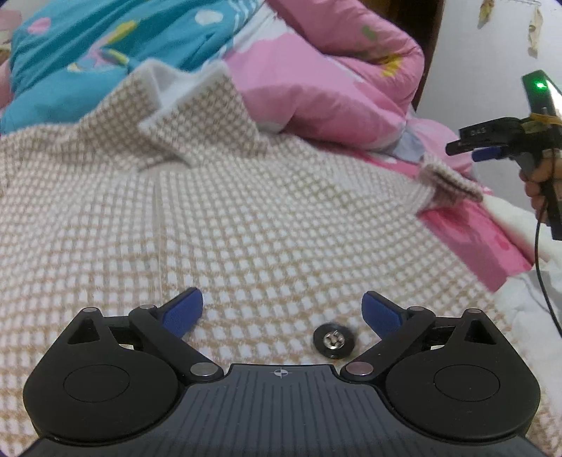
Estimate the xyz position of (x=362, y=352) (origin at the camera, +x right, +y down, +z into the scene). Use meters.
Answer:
(0.049, 0.074, 0.144)

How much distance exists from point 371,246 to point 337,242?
1.30 inches

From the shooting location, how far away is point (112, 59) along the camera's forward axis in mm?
263

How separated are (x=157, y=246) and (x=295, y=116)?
0.928ft

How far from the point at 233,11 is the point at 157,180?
0.42m

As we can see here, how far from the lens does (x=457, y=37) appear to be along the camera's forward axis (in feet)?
3.63

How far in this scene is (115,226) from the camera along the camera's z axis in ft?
0.61

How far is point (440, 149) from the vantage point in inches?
22.50

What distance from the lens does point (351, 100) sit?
0.38m

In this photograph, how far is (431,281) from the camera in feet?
0.66

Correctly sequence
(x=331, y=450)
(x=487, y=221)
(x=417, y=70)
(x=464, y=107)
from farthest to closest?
(x=464, y=107)
(x=417, y=70)
(x=487, y=221)
(x=331, y=450)

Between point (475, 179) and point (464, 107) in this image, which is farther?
point (464, 107)

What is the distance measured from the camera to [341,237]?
23.9cm

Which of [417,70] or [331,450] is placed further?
[417,70]

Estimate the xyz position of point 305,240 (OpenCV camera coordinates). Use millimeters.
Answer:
(19, 9, 226)

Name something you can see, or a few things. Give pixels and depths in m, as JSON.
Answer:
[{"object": "checked garment", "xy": [246, 218], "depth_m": 0.235}, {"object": "sleeve", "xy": [450, 183], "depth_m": 0.351}]

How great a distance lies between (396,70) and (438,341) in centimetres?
64.7

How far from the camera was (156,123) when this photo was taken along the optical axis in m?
0.27
